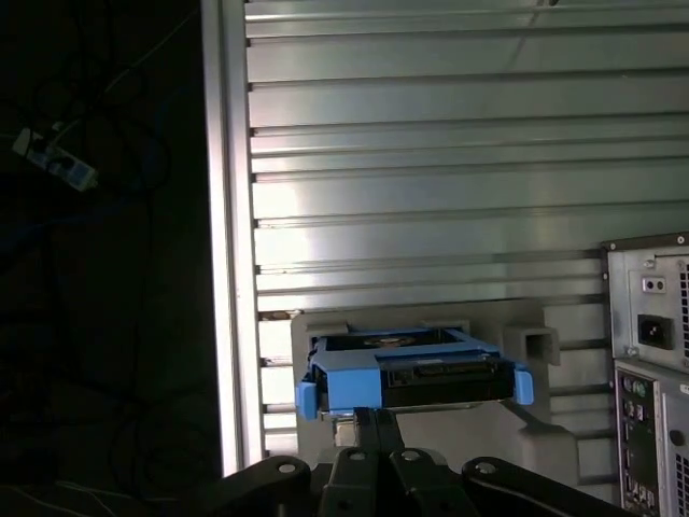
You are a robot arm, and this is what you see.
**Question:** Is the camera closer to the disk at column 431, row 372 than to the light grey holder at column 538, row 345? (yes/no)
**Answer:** Yes.

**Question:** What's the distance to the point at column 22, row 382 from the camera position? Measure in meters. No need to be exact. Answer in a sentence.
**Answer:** The point at column 22, row 382 sits 1.17 m from the camera.

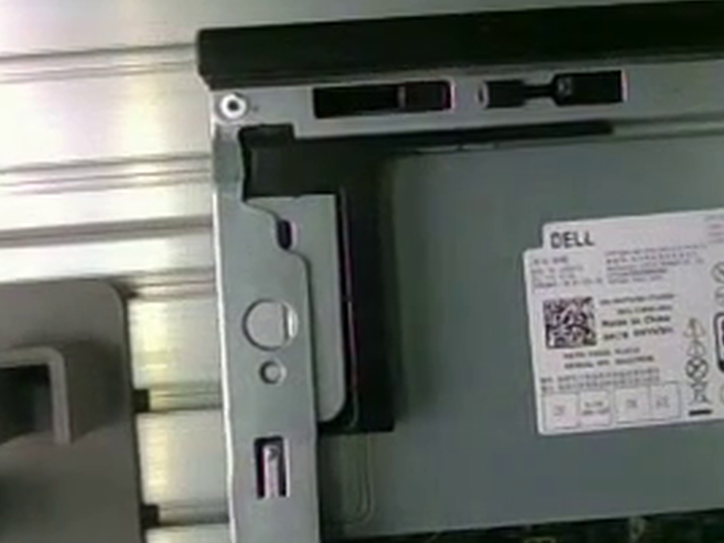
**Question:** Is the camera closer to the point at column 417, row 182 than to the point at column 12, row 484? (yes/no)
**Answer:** Yes.

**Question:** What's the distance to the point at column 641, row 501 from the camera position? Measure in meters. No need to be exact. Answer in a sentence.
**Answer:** The point at column 641, row 501 sits 0.22 m from the camera.

